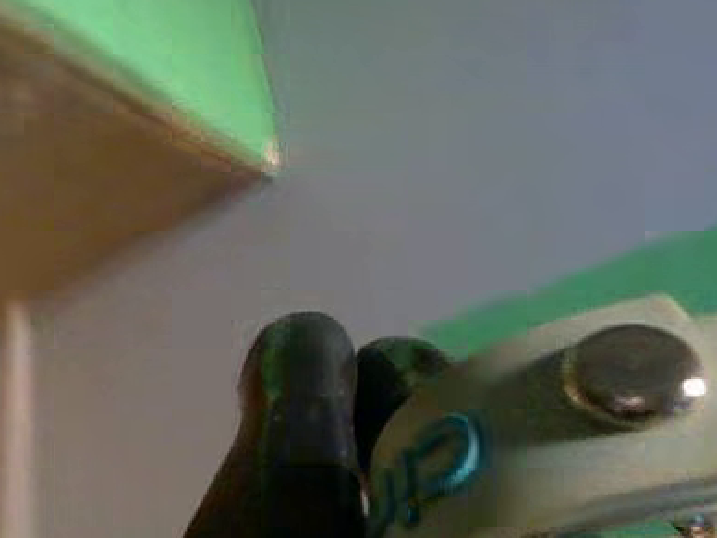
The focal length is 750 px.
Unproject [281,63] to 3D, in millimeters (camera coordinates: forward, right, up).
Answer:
(720, -76, 196)

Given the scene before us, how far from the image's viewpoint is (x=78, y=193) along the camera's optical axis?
698mm

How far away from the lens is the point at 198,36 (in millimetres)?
661

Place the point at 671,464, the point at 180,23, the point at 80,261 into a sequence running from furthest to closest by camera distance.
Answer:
1. the point at 80,261
2. the point at 180,23
3. the point at 671,464

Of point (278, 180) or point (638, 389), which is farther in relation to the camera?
point (278, 180)

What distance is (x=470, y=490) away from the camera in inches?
2.55

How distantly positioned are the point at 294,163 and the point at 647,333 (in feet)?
2.02

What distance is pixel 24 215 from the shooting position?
71.6 cm

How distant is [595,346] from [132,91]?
568 mm

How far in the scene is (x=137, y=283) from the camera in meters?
0.74

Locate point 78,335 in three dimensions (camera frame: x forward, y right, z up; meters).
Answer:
(0.762, -0.296, -0.069)

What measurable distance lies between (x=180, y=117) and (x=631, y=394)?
1.953 feet

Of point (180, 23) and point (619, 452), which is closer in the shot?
point (619, 452)

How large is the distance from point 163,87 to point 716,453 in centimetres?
57.7

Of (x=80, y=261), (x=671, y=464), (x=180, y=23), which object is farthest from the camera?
(x=80, y=261)

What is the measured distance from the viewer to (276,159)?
2.238ft

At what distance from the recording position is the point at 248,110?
0.69m

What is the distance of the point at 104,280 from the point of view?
0.77 m

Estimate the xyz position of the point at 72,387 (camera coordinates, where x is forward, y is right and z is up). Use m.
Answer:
(0.743, -0.296, -0.121)

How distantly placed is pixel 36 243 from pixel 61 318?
8.6 cm

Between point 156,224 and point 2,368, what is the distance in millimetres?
267

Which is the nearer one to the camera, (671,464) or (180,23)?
(671,464)

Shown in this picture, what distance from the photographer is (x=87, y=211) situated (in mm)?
727
